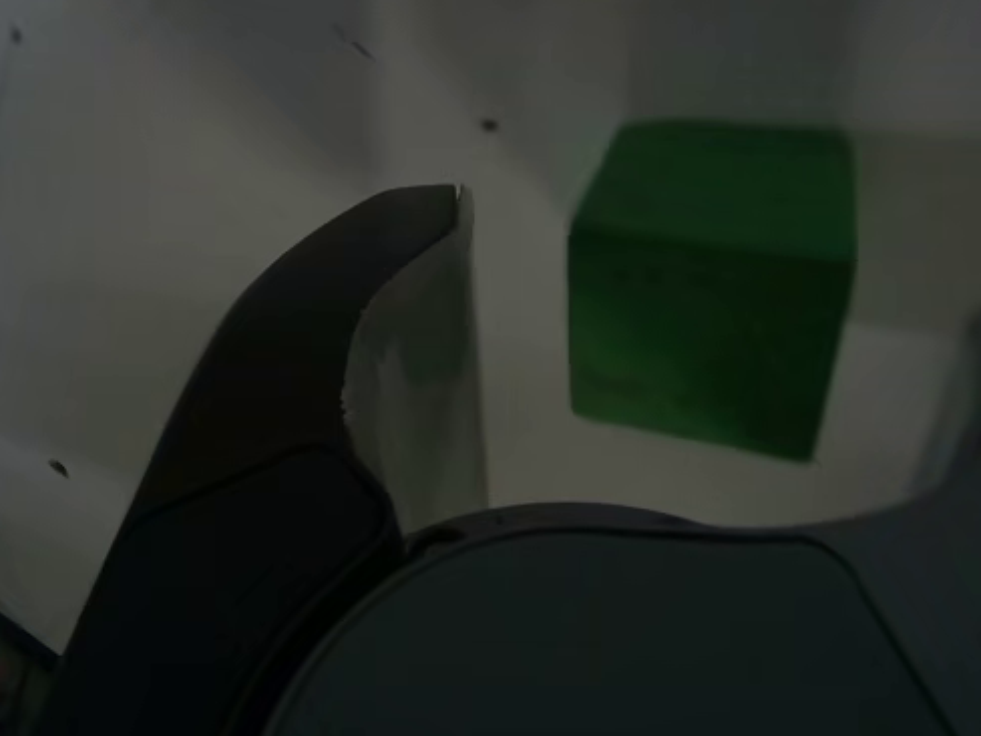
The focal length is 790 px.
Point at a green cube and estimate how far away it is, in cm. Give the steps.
Location: (714, 290)
Edge pixels: (570, 247), (848, 303)
Span in the image = sqrt((848 - 570)^2 + (303 - 247)^2) = 284 px
Actual span ≈ 3.7 cm
Depth = focal length * actual span / span in the image = 790 * 3.7 / 284 = 10.3 cm
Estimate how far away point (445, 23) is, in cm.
14.9
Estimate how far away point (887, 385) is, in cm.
15.7
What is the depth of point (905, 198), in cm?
13.5
